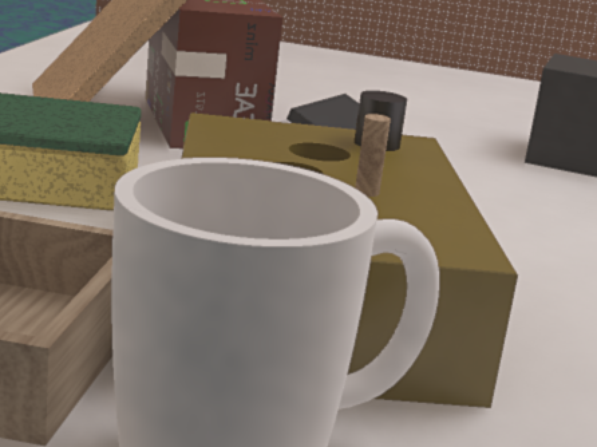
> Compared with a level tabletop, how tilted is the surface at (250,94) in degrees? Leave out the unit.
90
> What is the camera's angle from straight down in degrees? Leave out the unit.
70
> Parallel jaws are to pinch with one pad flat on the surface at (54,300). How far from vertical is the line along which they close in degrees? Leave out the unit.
1
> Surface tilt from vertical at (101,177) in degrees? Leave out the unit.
0
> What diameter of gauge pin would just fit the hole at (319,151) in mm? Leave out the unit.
27
